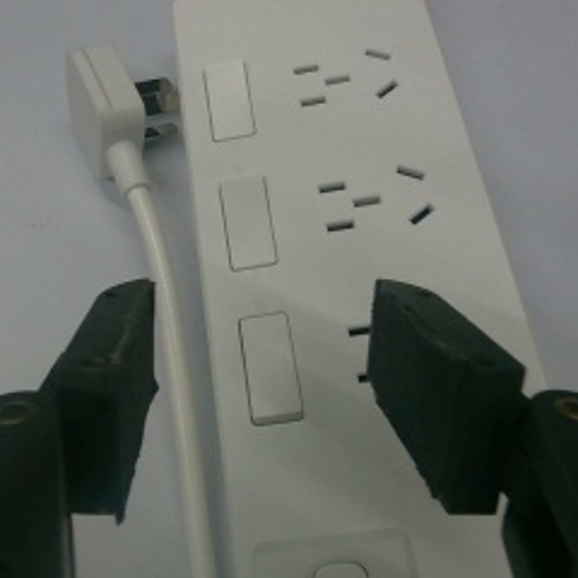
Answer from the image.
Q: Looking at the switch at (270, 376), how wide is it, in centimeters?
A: 1.3 centimeters
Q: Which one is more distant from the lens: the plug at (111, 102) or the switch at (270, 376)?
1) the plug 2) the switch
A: 1)
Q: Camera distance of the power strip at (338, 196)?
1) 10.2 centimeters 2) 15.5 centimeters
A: 2)
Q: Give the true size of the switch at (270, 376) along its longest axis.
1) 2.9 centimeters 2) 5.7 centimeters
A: 1)
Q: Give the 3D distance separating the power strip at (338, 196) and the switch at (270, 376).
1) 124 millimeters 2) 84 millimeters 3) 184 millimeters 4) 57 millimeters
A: 4)
